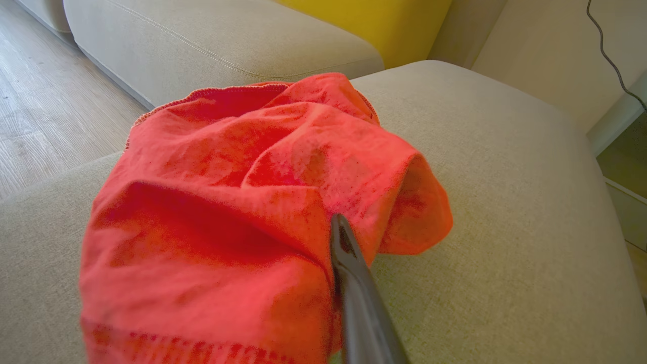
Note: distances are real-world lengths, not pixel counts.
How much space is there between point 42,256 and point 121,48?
2.643ft

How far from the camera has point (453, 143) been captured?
0.275m

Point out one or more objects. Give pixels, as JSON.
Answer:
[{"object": "red garment", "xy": [227, 201]}, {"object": "seat", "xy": [505, 201]}]

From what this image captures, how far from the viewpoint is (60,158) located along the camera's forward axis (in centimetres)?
65.7

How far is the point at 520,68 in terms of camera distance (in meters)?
0.975

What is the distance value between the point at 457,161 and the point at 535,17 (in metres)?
1.129

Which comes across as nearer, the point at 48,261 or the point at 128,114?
the point at 48,261

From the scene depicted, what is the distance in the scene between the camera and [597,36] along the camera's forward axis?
83.6 centimetres

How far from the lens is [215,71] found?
493 mm

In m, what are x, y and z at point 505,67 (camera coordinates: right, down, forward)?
(0.742, -0.462, 0.996)

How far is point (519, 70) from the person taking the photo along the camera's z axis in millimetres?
979

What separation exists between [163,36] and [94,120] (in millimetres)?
440

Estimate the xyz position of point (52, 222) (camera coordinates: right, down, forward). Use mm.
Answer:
(-172, 26, 155)

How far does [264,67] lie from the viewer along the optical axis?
45.0cm

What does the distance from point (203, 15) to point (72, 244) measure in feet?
2.029

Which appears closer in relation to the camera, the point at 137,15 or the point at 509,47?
the point at 137,15

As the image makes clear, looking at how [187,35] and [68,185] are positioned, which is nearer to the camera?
[68,185]

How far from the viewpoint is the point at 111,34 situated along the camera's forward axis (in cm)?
71.7
